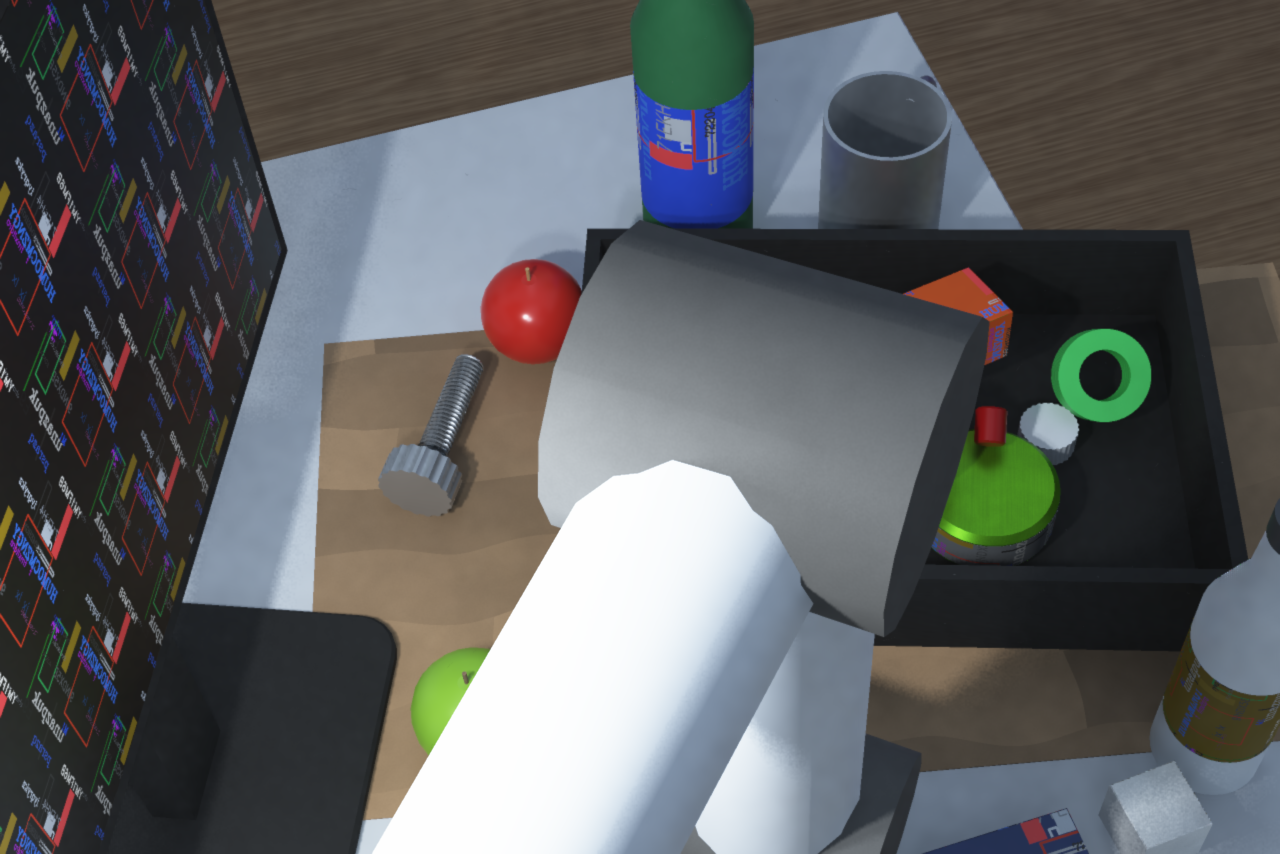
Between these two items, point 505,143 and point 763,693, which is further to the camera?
point 505,143

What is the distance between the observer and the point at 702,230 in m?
1.147

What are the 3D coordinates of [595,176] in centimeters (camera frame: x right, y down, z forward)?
(-3.2, -18.0, 128.6)

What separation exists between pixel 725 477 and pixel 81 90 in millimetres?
391

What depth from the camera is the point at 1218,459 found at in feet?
3.356

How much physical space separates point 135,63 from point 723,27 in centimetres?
38.5

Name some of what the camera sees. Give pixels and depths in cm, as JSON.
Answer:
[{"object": "bolt", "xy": [429, 463], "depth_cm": 108.4}, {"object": "block", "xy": [1155, 813], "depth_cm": 93.7}]

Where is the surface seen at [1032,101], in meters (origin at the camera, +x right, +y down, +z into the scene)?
(0.576, -0.477, 2.630)

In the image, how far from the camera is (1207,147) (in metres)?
2.558

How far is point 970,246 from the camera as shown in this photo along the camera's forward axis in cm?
113.6

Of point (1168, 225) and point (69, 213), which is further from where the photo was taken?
point (1168, 225)

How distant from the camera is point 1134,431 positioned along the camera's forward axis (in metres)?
1.125

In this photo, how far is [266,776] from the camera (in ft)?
3.297

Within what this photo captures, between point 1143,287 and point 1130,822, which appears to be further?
point 1143,287

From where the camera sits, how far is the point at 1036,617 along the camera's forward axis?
1013 mm

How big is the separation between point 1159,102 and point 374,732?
1949mm

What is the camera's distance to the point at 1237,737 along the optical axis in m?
0.927

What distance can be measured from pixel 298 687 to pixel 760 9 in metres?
1.953
